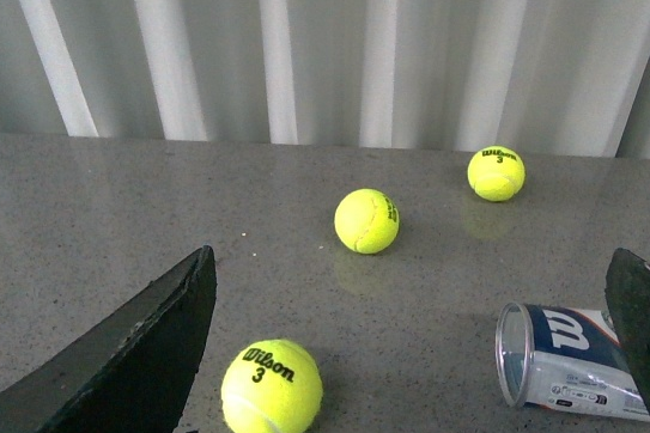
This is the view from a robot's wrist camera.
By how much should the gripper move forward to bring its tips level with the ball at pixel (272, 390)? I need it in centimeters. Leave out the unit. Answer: 12
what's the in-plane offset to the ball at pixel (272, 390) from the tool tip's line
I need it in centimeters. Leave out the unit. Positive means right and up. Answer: (-7, -21)
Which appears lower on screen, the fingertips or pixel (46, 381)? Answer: pixel (46, 381)
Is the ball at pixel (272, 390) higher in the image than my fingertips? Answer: no
